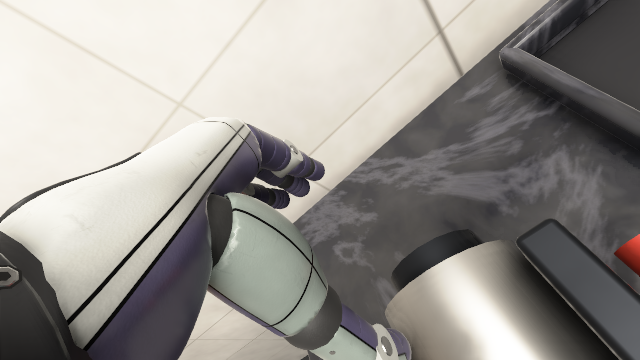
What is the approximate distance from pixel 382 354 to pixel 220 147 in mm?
93

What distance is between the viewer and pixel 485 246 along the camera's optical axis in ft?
0.570

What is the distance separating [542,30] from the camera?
1.108ft

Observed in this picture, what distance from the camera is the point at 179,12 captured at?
1.079 feet

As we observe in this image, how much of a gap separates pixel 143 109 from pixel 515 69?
450mm

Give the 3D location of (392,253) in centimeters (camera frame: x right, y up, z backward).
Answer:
(9.1, -9.3, -38.4)

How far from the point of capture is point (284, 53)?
15.69 inches

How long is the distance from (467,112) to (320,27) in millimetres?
218

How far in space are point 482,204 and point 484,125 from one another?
101 mm

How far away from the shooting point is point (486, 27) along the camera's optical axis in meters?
0.479

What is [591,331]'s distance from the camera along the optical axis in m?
0.149

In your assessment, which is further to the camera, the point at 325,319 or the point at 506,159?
the point at 506,159

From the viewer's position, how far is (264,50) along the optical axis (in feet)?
1.270

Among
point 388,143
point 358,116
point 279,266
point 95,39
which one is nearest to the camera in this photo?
point 279,266

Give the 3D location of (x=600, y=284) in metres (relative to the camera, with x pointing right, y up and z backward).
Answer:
(0.118, -0.044, -0.128)

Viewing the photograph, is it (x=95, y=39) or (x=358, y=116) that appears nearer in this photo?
(x=95, y=39)

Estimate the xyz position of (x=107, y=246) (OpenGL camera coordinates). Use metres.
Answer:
(-0.038, -0.012, -0.054)

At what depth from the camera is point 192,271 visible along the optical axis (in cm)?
6.5

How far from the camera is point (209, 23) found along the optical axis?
346 mm

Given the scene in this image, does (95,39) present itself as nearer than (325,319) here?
No

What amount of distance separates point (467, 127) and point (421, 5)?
0.597 feet

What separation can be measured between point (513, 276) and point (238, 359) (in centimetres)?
121.5

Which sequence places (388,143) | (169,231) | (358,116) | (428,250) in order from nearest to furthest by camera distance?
(169,231)
(428,250)
(388,143)
(358,116)
